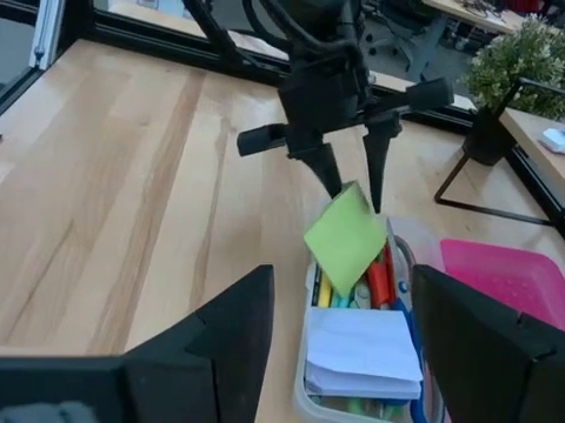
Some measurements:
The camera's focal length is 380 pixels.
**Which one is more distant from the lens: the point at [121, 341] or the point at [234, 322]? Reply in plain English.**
The point at [121, 341] is the more distant one.

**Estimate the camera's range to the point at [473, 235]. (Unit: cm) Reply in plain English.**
The depth is 47.7 centimetres.

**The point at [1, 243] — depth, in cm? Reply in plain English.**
It's roughly 31.1 centimetres from the lens.

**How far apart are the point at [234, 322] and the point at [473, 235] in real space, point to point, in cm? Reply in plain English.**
About 48.1 centimetres apart.

